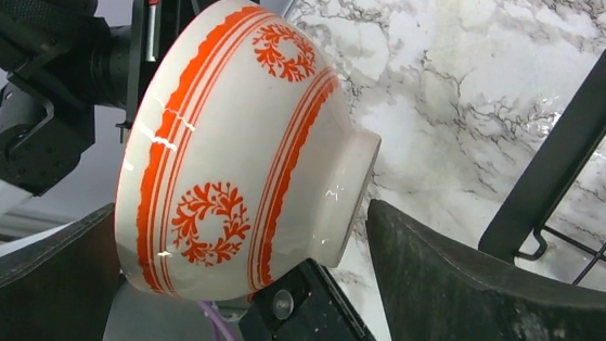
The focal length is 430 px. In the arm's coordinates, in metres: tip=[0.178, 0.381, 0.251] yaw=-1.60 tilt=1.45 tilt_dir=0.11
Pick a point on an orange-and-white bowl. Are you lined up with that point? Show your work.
Orange-and-white bowl: at (248, 163)
Spot straight below the gripper: (520, 295)
Offset right in the picture ≈ 0.033 m, ignoring height (the point only appears left of the landing spot because of the viewpoint)
Offset up in the picture ≈ -0.004 m
Picture right, in the arm's axes = (cos(yaw), sin(yaw)) = (cos(-1.60), sin(-1.60)) = (-0.029, -1.000)
Picture up, in the arm's axes = (-sin(yaw), cos(yaw)) = (1.000, -0.029)
Move = offset right × picture right + offset up × picture up = 0.033 × (-0.029, -1.000) + (-0.004) × (1.000, -0.029) = (-0.005, -0.033) m
New position = tip + move = (0.178, 0.381) + (-0.005, -0.033) = (0.173, 0.348) m
Length of the move = √((-0.005)² + (-0.033)²) = 0.033 m
Lined up (within 0.02 m)? 0.033 ≥ 0.02, so no
